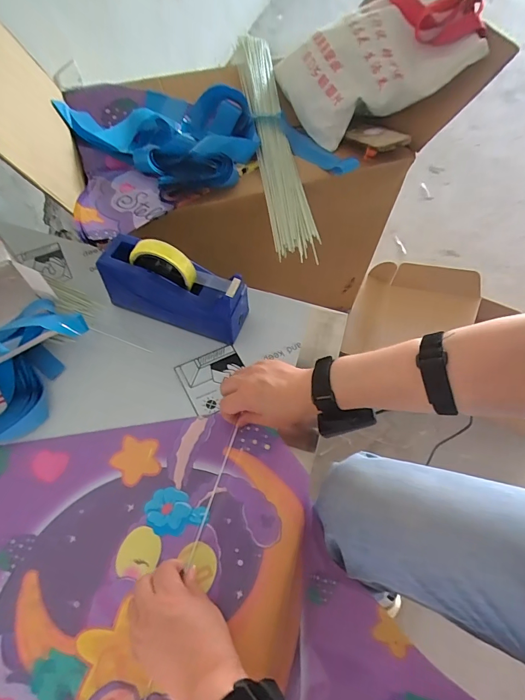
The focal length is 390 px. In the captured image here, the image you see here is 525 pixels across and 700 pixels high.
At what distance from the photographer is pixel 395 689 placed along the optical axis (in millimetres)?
412

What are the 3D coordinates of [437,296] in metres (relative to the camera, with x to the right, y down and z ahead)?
(0.515, -0.159, 1.136)

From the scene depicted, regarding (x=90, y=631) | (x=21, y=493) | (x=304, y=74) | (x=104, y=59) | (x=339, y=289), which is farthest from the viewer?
(x=104, y=59)

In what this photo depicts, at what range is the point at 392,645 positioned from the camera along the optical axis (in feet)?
1.460

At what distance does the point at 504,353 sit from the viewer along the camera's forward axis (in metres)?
0.322

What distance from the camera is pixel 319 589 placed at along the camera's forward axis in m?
0.474

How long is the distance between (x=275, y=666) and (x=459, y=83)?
882 millimetres

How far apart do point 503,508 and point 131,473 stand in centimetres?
41.8

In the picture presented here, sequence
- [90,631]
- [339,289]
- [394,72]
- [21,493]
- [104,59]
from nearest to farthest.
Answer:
[90,631], [21,493], [394,72], [339,289], [104,59]

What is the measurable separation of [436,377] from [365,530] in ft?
0.582

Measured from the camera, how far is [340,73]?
67.7cm

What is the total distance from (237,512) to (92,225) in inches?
18.22

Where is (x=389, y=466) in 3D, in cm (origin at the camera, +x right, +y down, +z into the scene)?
(14.5, 13.3, 44.1)

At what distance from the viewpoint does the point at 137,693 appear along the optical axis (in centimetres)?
37.9

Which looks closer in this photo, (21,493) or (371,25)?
(21,493)

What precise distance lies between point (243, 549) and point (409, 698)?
226 mm

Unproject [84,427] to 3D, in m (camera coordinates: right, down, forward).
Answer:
(-0.235, 0.102, 0.508)

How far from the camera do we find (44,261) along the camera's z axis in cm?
63.6

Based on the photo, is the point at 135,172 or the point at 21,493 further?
the point at 135,172

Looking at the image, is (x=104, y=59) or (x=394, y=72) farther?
(x=104, y=59)

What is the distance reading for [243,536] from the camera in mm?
453

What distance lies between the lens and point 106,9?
1230 millimetres

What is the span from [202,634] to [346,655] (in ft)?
0.656
